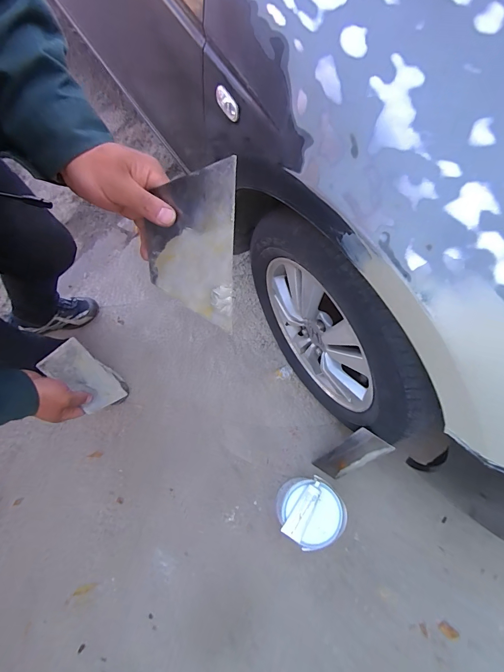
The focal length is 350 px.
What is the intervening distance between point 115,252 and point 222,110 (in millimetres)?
872

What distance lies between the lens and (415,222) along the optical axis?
0.424 m

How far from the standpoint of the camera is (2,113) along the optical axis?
321mm

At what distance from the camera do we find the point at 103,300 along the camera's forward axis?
1248 millimetres

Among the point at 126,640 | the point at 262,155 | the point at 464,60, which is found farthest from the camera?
the point at 126,640

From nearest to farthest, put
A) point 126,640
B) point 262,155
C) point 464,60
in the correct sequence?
point 464,60 < point 262,155 < point 126,640

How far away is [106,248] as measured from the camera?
4.401 feet

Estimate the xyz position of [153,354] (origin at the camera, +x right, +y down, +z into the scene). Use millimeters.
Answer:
(-333, 62, 1180)

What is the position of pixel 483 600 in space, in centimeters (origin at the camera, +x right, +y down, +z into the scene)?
(65.1, 74.4, 98.1)

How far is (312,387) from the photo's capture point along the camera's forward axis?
1101 mm

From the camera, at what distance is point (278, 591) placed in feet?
3.211

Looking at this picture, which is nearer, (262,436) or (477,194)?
(477,194)

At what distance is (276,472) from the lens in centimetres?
107.3

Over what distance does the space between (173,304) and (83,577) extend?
851 millimetres

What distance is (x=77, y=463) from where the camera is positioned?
1054 mm

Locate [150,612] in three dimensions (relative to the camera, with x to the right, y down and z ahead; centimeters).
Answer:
(-27.8, 75.4, 95.2)

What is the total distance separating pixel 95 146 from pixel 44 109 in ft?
0.161

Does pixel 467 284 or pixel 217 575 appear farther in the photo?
pixel 217 575

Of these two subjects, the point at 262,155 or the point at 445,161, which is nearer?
the point at 445,161

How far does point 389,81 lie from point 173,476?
1.051 m

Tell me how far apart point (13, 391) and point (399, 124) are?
2.066ft

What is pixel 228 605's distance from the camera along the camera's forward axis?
96.6cm

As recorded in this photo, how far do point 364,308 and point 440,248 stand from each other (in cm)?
25.5
